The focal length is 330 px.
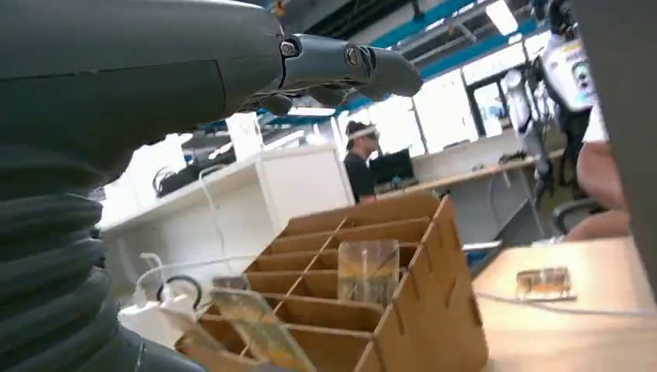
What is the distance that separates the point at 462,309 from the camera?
0.242 m

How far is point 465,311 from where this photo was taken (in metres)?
0.246

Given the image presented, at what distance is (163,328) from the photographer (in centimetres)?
41.0

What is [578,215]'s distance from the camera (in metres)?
0.801

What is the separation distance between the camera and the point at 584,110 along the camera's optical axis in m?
1.423

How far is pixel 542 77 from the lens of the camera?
61.19 inches

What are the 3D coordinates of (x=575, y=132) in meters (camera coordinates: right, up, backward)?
(1.084, 0.247, -1.477)

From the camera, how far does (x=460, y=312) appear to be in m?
0.240

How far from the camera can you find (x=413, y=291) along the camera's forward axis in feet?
0.663

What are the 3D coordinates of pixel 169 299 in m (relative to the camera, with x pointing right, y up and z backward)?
(-0.228, -0.155, -0.456)

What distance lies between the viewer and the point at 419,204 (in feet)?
0.857

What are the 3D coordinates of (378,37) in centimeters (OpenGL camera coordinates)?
(50.9, 173.2, -381.2)

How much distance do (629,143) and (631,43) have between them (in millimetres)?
64

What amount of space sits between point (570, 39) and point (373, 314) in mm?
1816

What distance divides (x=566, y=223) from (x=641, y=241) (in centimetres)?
66.4

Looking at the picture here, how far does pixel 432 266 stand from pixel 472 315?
70 mm

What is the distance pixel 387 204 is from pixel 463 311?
10.0cm

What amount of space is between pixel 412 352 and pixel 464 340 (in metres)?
0.068
